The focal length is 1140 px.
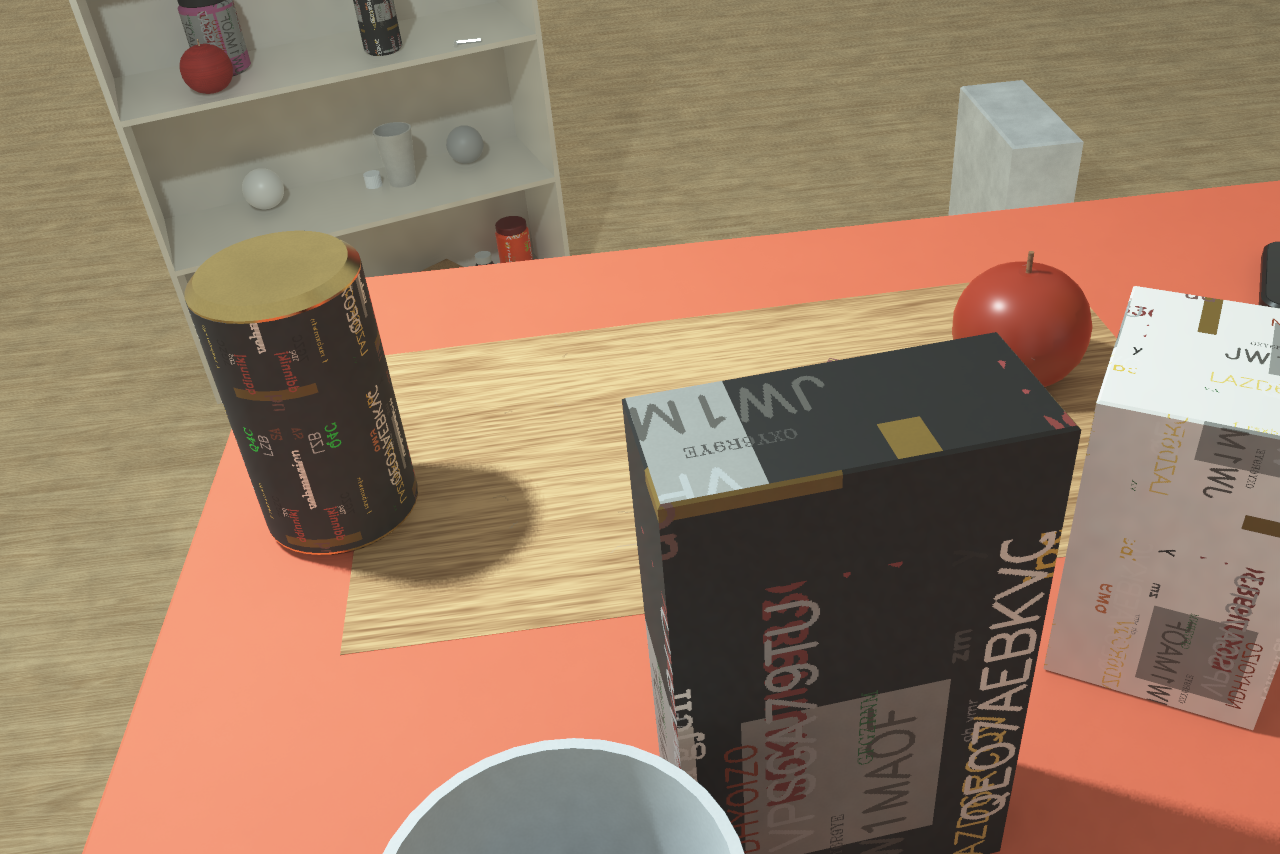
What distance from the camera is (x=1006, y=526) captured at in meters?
0.265

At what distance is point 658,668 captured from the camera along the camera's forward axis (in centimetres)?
30.6

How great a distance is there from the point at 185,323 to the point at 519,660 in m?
2.032

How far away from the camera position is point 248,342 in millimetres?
413

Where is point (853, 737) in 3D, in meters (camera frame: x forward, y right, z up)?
(0.301, 0.056, -0.082)

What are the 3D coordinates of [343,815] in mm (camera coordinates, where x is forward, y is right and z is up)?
(378, -98, -129)

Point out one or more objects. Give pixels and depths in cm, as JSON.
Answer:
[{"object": "box", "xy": [851, 590], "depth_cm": 26.8}]

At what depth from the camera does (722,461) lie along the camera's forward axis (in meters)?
0.252

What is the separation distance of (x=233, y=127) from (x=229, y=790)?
5.943ft

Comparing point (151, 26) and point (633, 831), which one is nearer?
point (633, 831)

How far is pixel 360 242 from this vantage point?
2.190 metres

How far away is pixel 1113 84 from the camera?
2852mm

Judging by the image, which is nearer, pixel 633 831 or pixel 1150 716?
pixel 633 831

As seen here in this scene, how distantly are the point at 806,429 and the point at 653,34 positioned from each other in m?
3.388

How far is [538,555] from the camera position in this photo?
0.471 metres

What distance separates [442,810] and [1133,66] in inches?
123.58

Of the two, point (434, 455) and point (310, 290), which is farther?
point (434, 455)

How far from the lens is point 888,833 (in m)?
0.331
